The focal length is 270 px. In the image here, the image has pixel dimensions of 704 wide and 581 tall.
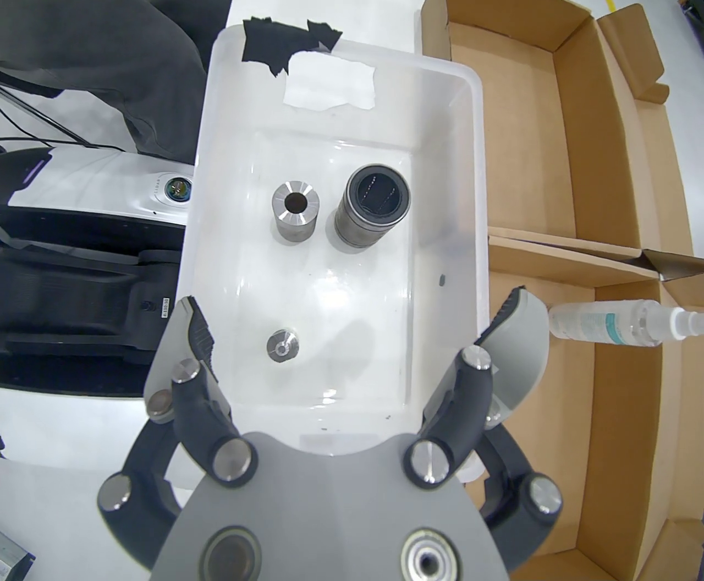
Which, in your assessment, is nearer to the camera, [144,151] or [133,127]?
[133,127]

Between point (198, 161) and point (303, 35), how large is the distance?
4.61 inches

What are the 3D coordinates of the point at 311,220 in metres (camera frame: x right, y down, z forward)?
(-0.027, -0.048, 0.210)

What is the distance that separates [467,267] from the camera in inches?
7.45

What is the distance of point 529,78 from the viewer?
1.061 ft

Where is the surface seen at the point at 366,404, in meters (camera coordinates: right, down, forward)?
(0.021, 0.120, 0.252)

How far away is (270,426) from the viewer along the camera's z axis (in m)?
0.233

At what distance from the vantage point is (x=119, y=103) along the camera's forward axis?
411mm

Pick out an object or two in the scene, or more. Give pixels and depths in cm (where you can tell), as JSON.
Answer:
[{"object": "bin", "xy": [478, 181], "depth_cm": 18.6}, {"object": "black-bored linear bearing", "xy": [372, 204]}, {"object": "white bottle", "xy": [610, 322], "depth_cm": 21.6}, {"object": "steel bushing", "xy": [296, 209], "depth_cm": 22.4}]

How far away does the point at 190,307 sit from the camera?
10.4 cm

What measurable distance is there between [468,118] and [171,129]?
0.502m

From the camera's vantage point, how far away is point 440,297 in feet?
0.738

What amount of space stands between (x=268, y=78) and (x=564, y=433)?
0.460 metres

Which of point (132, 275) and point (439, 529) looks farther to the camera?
point (132, 275)

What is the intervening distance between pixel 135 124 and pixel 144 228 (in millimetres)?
188

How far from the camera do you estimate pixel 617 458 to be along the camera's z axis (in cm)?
24.8

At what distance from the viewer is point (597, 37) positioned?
27.6 centimetres
